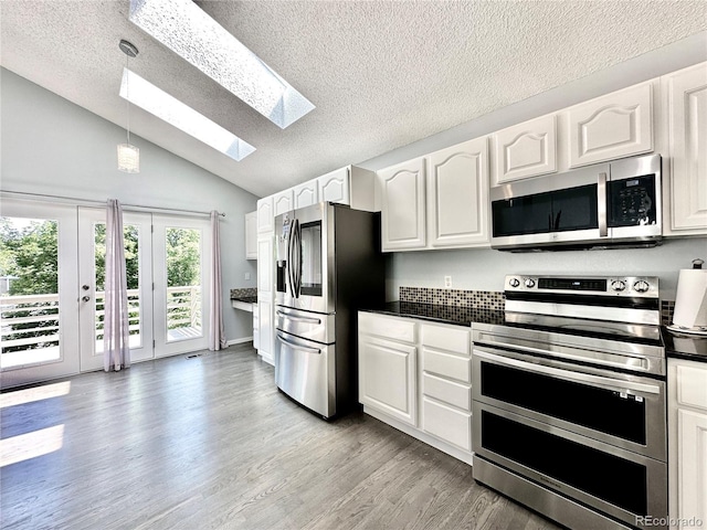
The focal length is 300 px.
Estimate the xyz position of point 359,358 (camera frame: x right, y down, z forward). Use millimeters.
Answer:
(54, 824, 2613)

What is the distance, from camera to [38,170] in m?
3.50

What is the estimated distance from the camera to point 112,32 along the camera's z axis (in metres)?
2.44

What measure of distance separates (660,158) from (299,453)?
8.92 ft

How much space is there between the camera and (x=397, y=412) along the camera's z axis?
2318 millimetres

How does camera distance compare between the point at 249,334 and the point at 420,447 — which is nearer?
the point at 420,447

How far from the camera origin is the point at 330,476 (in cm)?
188

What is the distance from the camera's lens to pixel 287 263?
2875mm

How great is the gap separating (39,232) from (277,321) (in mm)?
3122

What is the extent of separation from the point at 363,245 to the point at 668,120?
6.69 feet

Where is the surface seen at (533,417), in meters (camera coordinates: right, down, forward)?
(0.96, 0.82, 1.58)

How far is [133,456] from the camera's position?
2094 mm

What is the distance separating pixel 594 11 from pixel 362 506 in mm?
2957

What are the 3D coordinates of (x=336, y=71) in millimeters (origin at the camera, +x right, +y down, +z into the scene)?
(-132, -1500, 2291)

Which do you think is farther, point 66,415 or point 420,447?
point 66,415

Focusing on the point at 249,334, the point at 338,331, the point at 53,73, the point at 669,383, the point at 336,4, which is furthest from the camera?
the point at 249,334

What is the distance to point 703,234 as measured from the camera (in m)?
1.41

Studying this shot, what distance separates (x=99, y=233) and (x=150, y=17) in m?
2.91

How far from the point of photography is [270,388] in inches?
128

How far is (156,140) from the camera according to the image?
418 cm

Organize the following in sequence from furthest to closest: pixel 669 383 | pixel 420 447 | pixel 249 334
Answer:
pixel 249 334, pixel 420 447, pixel 669 383

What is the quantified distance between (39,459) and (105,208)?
2980 mm

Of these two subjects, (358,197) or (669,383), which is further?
(358,197)
